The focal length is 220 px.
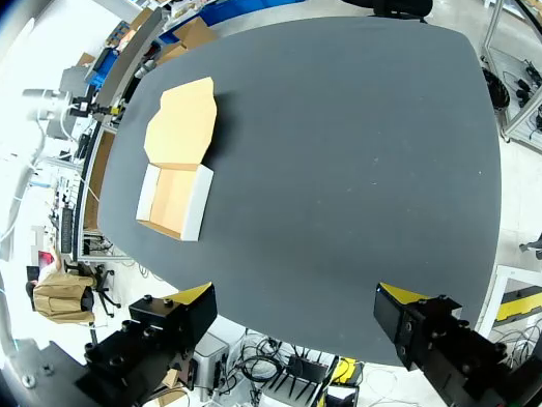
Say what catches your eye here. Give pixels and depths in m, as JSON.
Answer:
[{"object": "box", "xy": [177, 171], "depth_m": 0.471}]

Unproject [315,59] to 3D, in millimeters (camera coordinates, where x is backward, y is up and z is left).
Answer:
(-366, 293, -80)

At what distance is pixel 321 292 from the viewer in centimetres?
29.2

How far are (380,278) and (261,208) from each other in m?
0.21

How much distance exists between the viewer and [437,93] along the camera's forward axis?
252mm

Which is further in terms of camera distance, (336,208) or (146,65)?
(146,65)

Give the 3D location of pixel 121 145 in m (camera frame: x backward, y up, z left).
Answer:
(-0.683, 0.227, 0.587)

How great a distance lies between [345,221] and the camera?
0.29 m

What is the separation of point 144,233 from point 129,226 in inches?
4.11

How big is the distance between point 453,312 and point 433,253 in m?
0.23

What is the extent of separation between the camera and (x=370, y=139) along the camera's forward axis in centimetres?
29.6

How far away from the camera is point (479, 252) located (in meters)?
0.20

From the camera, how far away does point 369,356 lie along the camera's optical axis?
0.24 metres

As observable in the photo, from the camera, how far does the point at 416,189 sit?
0.26 meters

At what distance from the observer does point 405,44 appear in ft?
0.94

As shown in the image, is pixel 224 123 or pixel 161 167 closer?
pixel 224 123

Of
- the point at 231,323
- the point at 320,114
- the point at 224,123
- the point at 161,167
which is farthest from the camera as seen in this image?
the point at 231,323

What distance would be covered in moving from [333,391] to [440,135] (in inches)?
49.14
